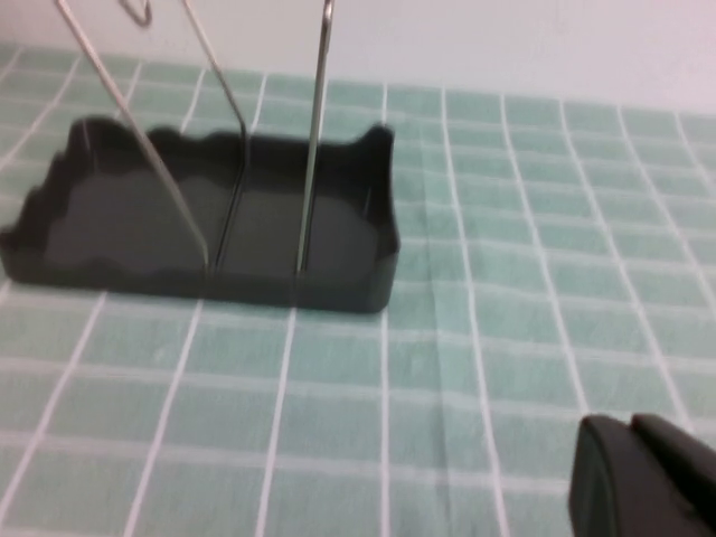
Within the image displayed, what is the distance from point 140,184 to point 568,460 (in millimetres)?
292

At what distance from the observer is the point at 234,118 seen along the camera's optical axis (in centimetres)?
49.4

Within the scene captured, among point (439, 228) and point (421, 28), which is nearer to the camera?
point (439, 228)

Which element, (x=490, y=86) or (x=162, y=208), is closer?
(x=162, y=208)

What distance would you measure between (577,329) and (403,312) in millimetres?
94

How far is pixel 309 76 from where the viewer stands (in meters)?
0.55

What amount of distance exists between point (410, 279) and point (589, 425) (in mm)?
270

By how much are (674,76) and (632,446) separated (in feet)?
1.72

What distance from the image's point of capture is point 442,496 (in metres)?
0.28

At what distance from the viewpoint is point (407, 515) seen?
0.27 meters

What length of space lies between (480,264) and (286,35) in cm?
26.1

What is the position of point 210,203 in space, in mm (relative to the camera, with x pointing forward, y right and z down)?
(417, -89, -49)

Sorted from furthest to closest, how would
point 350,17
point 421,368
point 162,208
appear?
point 350,17 > point 162,208 > point 421,368

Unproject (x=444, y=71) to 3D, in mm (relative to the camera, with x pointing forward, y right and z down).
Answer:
(546, 71, -170)

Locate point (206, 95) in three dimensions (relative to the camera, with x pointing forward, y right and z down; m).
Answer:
(0.512, -0.112, -0.141)

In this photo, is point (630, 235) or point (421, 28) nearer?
point (630, 235)

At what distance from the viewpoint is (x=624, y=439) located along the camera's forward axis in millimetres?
103

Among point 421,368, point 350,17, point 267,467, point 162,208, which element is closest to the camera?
point 267,467

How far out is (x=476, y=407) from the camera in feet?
1.04

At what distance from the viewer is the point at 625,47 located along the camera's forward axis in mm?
529

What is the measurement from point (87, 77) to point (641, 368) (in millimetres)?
432

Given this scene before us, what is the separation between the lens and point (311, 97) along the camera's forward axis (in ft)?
1.73

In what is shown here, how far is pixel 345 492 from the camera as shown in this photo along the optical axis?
27.8 cm
